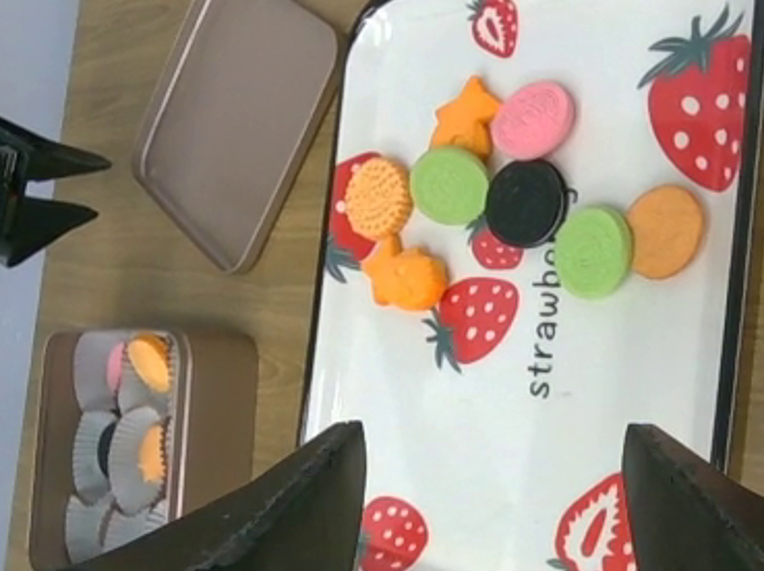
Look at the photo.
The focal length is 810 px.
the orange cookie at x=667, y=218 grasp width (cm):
3.3
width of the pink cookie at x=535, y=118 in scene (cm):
4.2
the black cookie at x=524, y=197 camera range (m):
0.409
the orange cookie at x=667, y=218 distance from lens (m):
0.364
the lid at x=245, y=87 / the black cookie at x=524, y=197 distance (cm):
28.3
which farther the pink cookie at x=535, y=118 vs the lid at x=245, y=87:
lid
